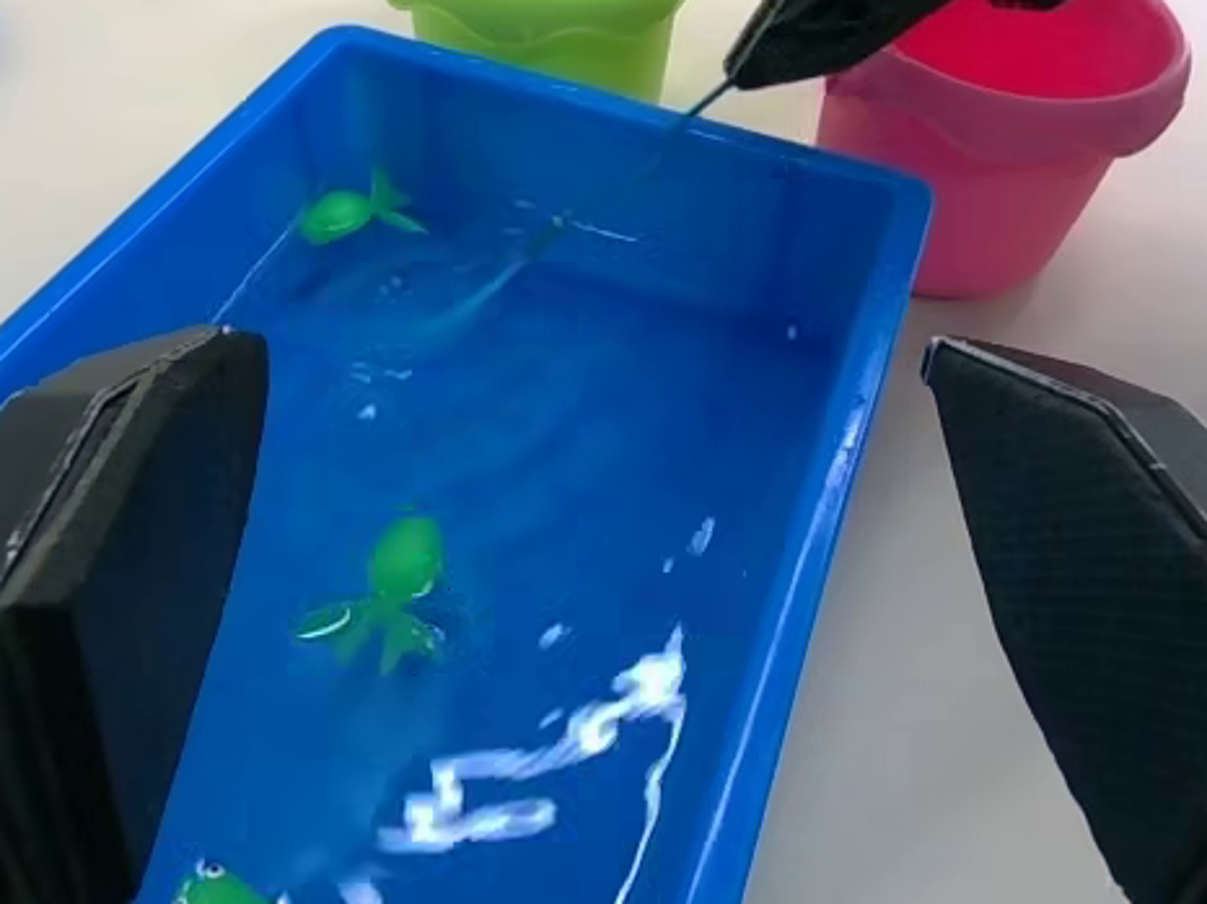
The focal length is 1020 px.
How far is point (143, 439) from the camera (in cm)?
6.8
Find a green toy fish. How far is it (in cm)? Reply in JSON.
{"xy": [407, 560], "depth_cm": 25.8}
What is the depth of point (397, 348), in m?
0.310
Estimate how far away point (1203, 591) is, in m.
0.062
